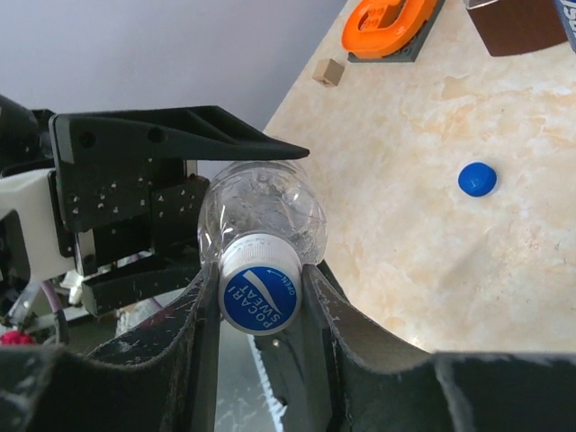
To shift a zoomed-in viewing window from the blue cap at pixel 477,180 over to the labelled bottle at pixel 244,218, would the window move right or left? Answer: left
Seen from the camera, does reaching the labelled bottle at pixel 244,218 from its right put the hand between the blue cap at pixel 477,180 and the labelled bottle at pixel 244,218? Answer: yes
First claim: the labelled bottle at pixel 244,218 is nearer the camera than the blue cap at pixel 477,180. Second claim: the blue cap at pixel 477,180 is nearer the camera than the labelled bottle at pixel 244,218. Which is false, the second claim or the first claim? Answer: the second claim
